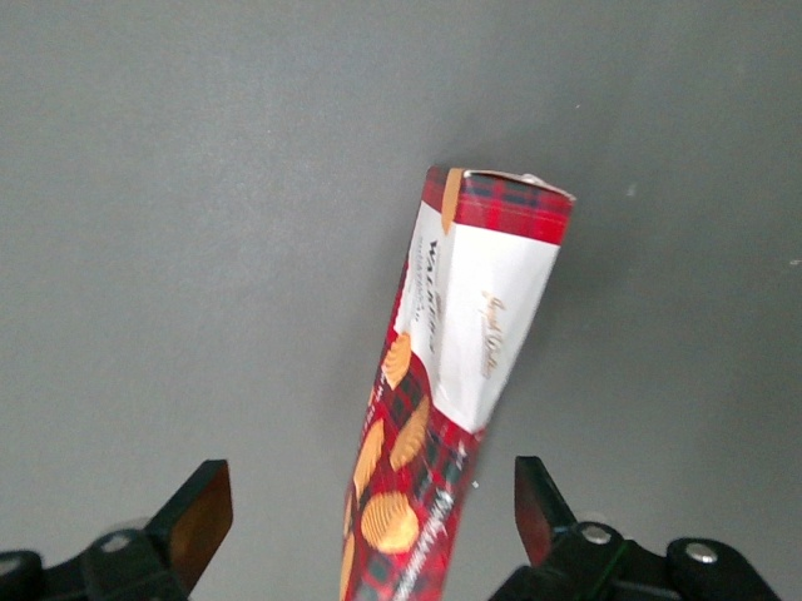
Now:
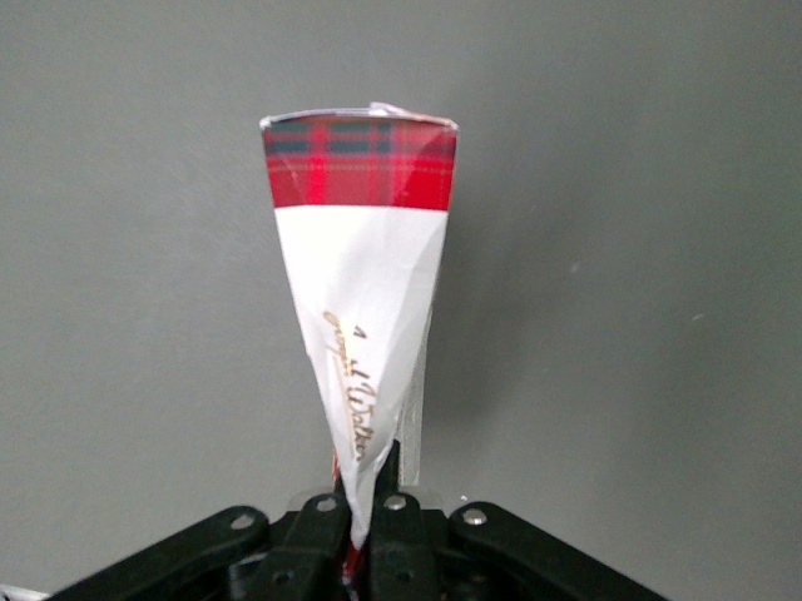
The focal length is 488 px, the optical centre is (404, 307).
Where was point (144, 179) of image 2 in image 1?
[61, 58]
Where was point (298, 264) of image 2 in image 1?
moved
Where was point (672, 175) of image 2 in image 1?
[778, 64]
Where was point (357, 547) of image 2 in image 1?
on the gripper
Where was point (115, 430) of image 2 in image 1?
[46, 385]
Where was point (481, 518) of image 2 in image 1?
on the gripper
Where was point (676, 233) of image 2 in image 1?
[775, 148]
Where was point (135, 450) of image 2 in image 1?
[72, 411]
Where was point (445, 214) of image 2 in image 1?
moved
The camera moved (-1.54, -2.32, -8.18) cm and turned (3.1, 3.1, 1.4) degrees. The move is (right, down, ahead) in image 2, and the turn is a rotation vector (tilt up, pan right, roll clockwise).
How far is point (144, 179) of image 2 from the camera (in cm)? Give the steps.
In image 1: (61, 58)
Lens distortion: small
Corrected for the turn = (61, 58) rotated by (-3.1, -3.1, -1.4) degrees = (24, 90)
Shift in x = 24 − 144 = -120 px
Pixels from centre = 24 − 404 = -380 px
Depth = (focal length × move right − pixels from centre × move ahead) ÷ shift = (488 × (-1.54) − (-380) × (-8.18)) ÷ (-120) = (-751.52 − 3108.4) ÷ (-120) = -3859.92 ÷ (-120) = 32.2 cm
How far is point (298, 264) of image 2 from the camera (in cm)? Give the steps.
In image 1: it moved, so can't triangulate
Depth ≈ 11.9 cm
